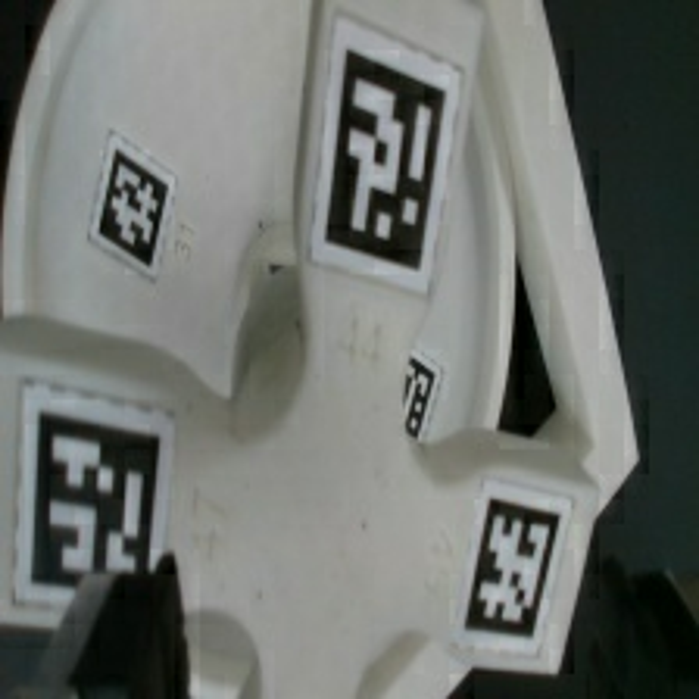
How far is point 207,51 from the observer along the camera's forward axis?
19.1 cm

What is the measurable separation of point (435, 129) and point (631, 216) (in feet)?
0.652

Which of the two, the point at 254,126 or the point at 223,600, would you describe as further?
the point at 254,126

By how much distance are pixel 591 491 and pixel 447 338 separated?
0.112 m

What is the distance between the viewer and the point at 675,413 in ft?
0.904

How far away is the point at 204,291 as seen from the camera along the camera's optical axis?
204 millimetres

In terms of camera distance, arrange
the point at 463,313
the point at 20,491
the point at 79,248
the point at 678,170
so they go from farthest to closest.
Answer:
the point at 678,170 > the point at 463,313 > the point at 79,248 > the point at 20,491

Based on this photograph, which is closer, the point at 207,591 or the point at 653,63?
the point at 207,591

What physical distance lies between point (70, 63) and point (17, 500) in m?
0.123

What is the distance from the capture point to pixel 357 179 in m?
0.093

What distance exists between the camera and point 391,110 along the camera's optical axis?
0.092 metres

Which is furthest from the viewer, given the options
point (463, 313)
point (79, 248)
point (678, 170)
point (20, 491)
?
point (678, 170)

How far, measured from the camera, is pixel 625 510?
0.910 feet

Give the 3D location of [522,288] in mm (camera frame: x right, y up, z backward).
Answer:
(82, 15, -241)

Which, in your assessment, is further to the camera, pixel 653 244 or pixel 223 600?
pixel 653 244

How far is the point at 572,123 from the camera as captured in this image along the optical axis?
0.770 ft

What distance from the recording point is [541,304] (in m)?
0.232

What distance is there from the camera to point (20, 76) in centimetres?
18.1

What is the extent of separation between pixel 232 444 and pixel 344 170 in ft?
0.121

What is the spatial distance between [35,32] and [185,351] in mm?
84

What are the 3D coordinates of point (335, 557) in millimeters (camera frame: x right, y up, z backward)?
(-4, -26, -107)

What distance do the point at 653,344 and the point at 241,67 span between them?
0.225m

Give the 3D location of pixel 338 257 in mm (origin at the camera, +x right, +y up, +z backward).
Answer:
(-3, 9, -95)
